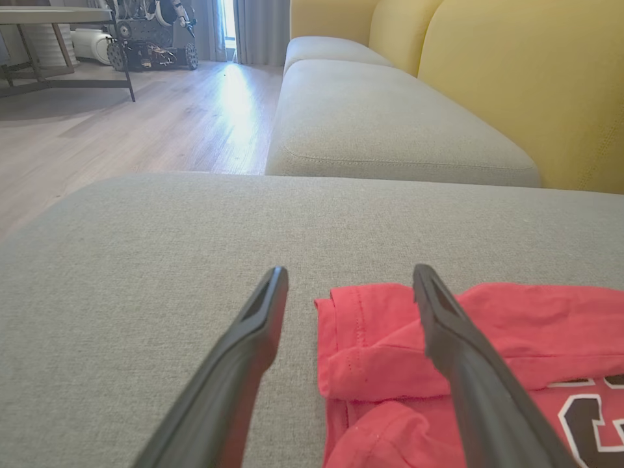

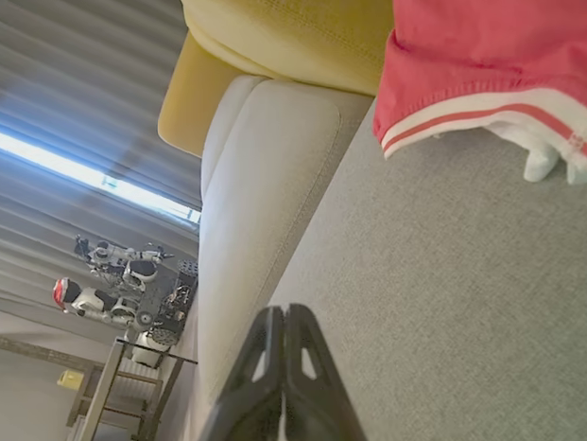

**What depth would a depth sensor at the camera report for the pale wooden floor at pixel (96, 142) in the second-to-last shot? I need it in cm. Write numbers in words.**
one hundred forty-seven centimetres

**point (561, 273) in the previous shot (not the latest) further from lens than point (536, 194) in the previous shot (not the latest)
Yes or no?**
no

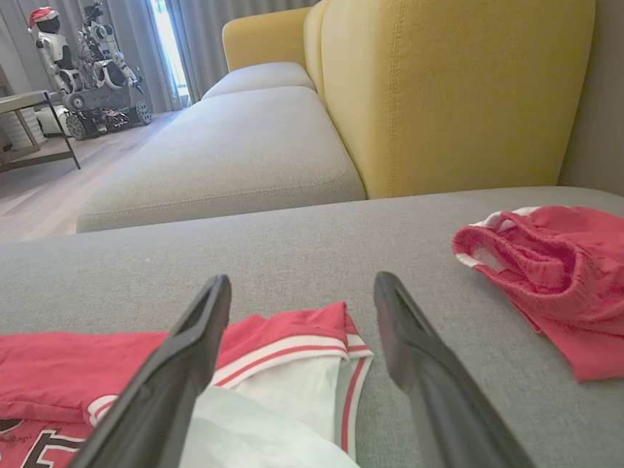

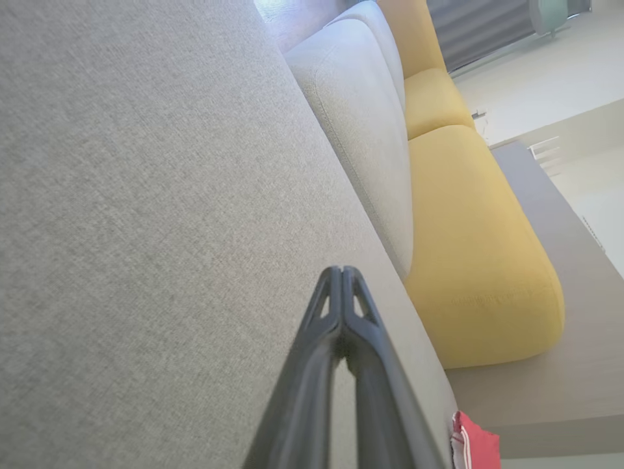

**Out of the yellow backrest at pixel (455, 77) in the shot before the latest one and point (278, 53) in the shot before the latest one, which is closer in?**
the yellow backrest at pixel (455, 77) in the shot before the latest one

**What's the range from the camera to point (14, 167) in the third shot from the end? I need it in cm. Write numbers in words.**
three hundred sixty-five centimetres

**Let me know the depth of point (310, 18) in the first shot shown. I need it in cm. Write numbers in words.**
two hundred fifty centimetres

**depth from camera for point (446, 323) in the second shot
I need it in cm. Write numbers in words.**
twenty-one centimetres

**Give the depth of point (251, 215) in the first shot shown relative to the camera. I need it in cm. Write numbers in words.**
thirty-three centimetres

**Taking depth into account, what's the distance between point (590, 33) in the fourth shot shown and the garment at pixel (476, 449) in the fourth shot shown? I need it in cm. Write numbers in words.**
three hundred forty-two centimetres

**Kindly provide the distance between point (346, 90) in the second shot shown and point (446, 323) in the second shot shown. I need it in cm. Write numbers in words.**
fifty-nine centimetres

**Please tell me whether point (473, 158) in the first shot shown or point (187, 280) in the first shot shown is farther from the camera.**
point (473, 158) in the first shot shown

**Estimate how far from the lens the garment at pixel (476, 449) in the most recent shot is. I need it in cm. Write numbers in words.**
forty-eight centimetres

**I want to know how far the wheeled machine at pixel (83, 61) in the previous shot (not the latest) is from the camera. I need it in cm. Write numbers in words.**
three hundred seven centimetres

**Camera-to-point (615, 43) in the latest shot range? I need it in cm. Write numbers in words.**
two hundred five centimetres

